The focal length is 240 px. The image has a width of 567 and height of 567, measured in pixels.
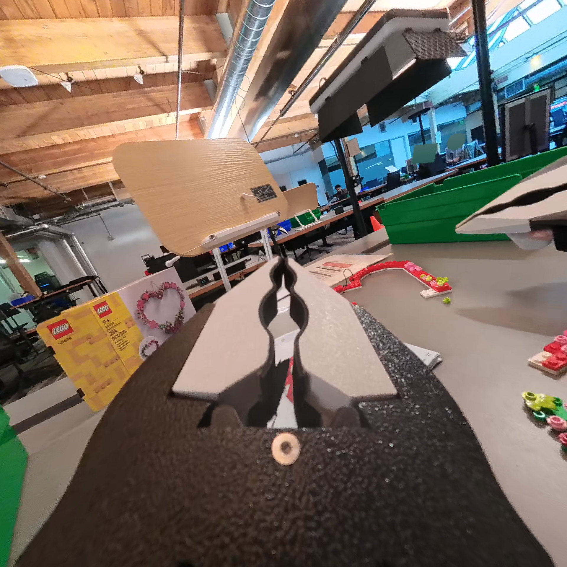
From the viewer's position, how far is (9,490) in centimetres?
21.9

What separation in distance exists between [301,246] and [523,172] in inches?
62.57

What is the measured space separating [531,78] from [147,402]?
8267mm

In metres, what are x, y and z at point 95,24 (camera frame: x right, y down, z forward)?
(-1.946, -2.686, 2.463)

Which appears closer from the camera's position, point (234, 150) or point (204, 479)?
point (204, 479)

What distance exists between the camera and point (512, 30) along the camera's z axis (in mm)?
4727

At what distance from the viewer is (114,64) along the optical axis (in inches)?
103.32

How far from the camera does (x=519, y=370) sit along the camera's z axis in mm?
176

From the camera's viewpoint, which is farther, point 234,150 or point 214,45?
point 214,45

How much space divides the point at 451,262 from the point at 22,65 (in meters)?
3.944

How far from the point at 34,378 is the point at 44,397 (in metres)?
3.984

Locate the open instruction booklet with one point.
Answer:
(425, 357)

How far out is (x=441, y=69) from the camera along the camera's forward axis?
0.556 metres

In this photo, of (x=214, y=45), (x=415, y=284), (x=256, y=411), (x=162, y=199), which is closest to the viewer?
(x=256, y=411)

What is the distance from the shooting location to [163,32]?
2.721 metres

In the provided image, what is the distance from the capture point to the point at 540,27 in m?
4.444

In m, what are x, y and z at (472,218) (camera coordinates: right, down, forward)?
(0.212, -0.073, 0.267)

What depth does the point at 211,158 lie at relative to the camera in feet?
1.738
